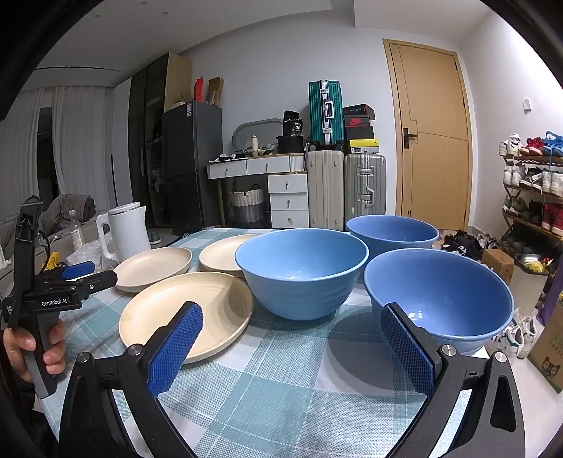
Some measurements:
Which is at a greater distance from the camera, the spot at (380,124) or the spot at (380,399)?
The spot at (380,124)

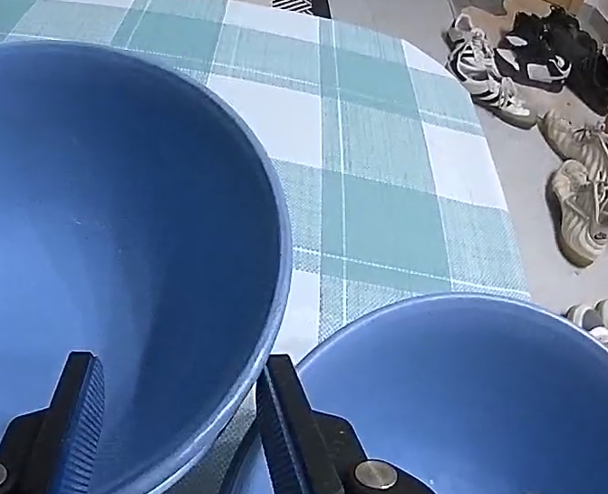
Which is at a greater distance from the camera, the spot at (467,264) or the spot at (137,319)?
The spot at (467,264)

